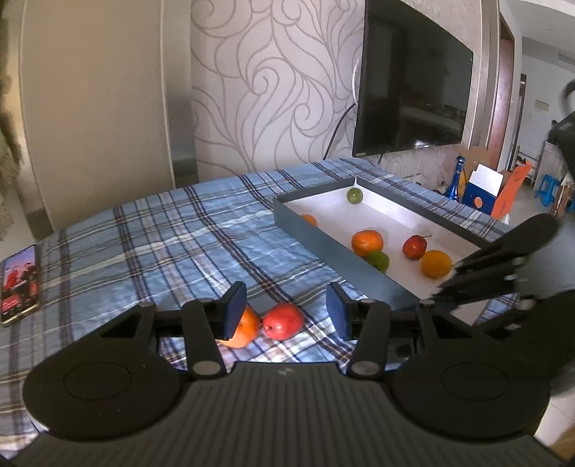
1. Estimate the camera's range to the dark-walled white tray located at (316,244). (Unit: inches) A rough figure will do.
~12 inches
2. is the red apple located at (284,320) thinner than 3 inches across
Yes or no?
yes
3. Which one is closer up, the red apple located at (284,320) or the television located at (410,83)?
the red apple
